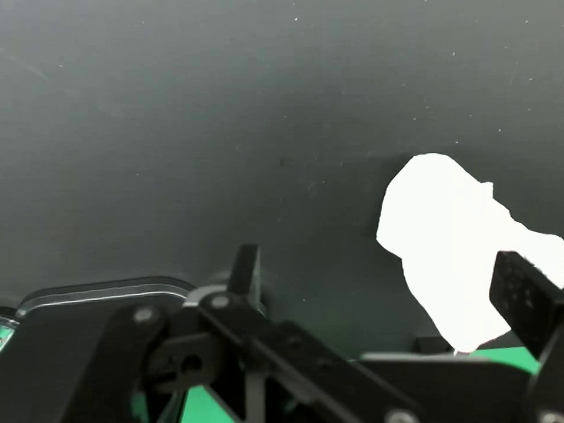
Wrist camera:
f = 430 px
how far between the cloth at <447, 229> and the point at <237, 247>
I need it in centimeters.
Around 27.0 centimeters
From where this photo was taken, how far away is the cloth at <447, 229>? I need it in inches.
Around 14.8 inches
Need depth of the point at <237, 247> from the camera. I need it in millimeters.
Around 550 millimeters
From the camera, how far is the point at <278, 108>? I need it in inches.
Around 17.9 inches
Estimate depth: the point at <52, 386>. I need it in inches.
Around 18.7 inches
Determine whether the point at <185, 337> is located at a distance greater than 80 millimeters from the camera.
Yes
